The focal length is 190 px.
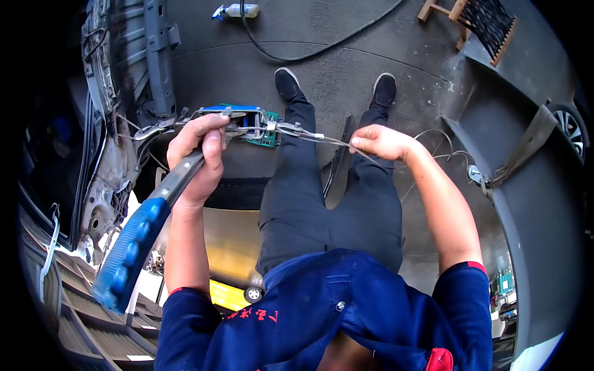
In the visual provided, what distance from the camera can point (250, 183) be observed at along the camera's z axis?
1.48m

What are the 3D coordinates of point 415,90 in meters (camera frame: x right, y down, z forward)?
(0.541, -0.513, 0.753)

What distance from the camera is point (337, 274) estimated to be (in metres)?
0.20

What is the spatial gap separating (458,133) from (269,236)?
3.059 feet

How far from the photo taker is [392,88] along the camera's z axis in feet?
2.45

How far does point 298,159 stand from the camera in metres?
0.64

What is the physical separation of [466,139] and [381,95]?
471 mm

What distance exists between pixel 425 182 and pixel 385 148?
105 mm

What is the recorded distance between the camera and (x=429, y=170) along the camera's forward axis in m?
0.30

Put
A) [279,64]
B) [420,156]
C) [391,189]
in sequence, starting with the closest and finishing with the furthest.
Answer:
[420,156] < [391,189] < [279,64]

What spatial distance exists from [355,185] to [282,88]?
1.903 ft

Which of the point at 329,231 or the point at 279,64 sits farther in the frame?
the point at 279,64

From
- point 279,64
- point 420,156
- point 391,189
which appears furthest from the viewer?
point 279,64

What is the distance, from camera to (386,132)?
357mm

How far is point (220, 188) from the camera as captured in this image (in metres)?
1.50

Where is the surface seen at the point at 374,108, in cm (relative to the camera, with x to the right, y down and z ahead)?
(30.9, -39.1, 80.0)

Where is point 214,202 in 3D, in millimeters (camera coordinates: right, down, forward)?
(-843, 104, 1549)

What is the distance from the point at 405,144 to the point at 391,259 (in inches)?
12.14

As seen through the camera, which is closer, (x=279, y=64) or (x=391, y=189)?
(x=391, y=189)

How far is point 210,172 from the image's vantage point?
0.693 feet

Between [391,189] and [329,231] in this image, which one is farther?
[391,189]

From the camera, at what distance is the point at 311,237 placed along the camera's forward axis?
45.9 centimetres

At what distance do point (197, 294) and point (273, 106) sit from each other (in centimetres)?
101.2
